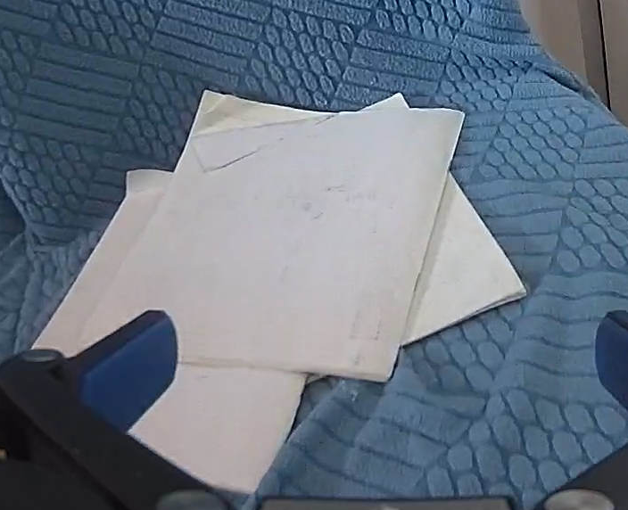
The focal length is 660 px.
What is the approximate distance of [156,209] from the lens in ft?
1.238

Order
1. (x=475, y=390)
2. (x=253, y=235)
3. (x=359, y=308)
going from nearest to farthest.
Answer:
(x=475, y=390)
(x=359, y=308)
(x=253, y=235)

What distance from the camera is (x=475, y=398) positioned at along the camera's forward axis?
21.4cm

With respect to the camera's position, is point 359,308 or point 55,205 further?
point 55,205

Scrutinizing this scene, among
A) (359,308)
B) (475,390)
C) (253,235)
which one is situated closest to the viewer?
(475,390)

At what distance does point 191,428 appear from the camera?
0.810ft

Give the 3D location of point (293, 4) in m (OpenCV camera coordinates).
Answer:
(-0.013, -0.140, 0.356)

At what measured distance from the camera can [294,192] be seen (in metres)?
0.343

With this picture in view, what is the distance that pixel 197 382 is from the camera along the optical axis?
0.265m

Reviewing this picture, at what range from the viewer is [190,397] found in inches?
10.26

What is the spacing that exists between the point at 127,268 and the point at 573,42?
347 mm

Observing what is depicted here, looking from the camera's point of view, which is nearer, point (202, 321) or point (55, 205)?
point (202, 321)

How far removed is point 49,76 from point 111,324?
0.141 m

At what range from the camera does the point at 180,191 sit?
1.263 feet

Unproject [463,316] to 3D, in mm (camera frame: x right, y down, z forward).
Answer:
(55, 23, 243)

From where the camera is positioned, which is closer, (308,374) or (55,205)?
(308,374)

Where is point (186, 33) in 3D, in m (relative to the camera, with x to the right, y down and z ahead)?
(-0.072, -0.121, 0.350)

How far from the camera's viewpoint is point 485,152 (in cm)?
31.6

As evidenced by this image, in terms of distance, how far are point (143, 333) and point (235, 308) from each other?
17.7 centimetres

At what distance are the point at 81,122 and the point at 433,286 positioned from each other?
0.221 metres

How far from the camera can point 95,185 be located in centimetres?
37.5

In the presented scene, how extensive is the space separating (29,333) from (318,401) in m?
0.182

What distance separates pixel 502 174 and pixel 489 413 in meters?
0.133
